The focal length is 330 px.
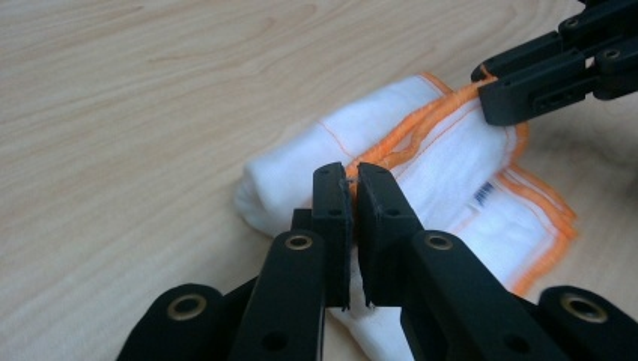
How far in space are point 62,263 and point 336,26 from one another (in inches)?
9.22

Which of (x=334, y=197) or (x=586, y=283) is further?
(x=586, y=283)

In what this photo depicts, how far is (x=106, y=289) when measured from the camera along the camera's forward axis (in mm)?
134

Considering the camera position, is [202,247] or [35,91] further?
[35,91]

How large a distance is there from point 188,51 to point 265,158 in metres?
0.129

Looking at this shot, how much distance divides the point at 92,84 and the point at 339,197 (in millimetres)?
184

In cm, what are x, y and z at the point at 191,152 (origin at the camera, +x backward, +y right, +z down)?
(-17.5, -6.8, -1.5)

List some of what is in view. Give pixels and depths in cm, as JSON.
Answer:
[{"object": "cloth", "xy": [444, 158], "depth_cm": 14.2}]

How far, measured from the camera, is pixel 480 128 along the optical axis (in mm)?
158

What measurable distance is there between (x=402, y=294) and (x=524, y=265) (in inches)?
4.47

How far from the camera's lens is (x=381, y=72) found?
0.235m

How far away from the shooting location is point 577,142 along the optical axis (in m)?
0.225

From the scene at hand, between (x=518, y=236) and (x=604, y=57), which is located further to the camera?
(x=518, y=236)

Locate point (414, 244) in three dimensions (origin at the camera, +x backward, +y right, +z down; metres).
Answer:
(-0.070, 0.020, 0.014)

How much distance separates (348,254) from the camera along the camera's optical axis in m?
0.081

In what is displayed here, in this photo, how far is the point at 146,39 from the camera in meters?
0.220

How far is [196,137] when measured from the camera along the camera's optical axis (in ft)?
0.594

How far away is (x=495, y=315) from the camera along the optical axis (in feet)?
0.168
